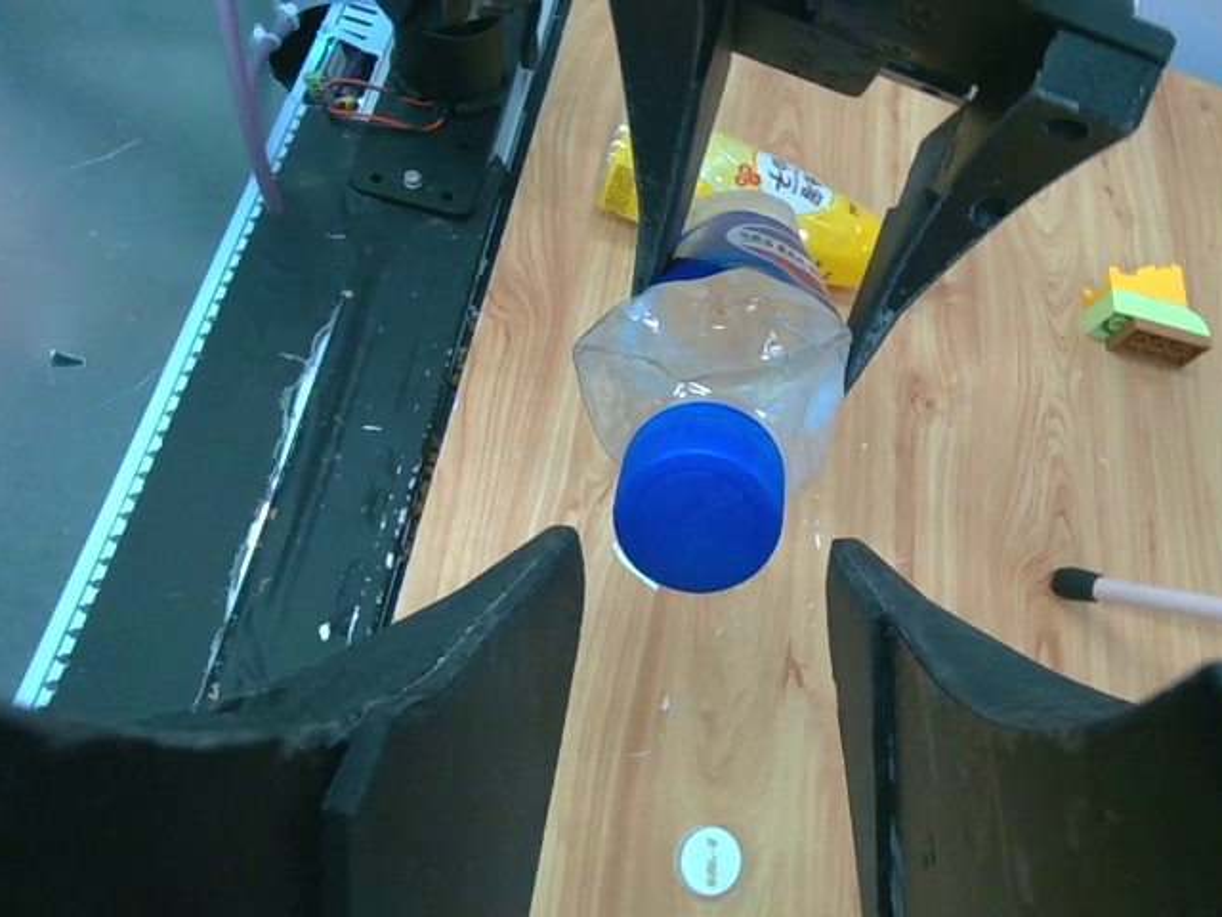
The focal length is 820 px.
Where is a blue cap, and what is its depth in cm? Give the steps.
Location: (699, 495)
Edges: (699, 402), (699, 593)
Size in the image = 593 - 402 = 191 px
Real size ≈ 3.4 cm
Depth = focal length * real size / size in the image = 820 * 3.4 / 191 = 14.6 cm
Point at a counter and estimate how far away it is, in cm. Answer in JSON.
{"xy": [1077, 440], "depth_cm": 54.9}
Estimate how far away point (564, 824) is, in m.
0.376
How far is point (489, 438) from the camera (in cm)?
43.7
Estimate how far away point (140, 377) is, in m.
0.398
